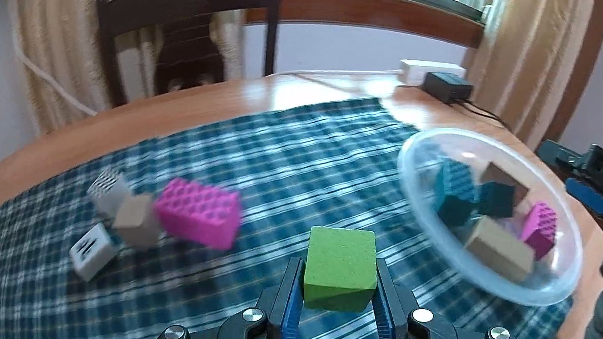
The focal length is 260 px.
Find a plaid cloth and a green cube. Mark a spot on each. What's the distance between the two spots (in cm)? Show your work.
Plaid cloth: pixel (303, 168), depth ≈ 25.1 cm
Green cube: pixel (340, 278), depth ≈ 10.0 cm
Offset across the image ≈ 6.8 cm
Depth offset = 25.1 − 10.0 = 15.1 cm
Straight-line distance = √(offset across the image² + depth offset²) = √(6.8² + 15.1²) = 16.6 cm
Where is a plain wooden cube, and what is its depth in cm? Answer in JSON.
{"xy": [136, 224], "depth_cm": 14.6}
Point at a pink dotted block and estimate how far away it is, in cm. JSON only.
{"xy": [191, 210], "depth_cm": 16.1}
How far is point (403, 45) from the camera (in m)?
0.775
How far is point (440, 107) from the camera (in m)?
0.420
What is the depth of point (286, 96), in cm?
36.6
